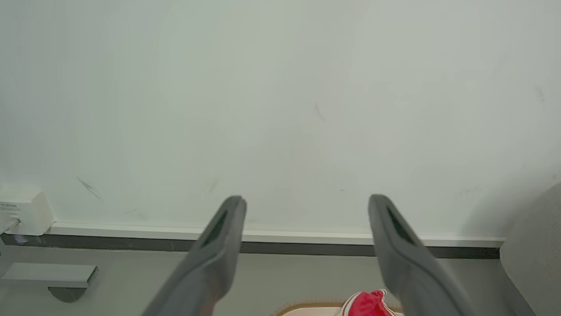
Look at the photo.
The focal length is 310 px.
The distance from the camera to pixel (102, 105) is 59cm.
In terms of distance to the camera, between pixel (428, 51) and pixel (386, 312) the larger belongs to pixel (428, 51).
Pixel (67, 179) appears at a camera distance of 67cm.
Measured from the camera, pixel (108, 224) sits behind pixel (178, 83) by 16cm.
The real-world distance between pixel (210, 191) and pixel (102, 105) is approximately 26cm.
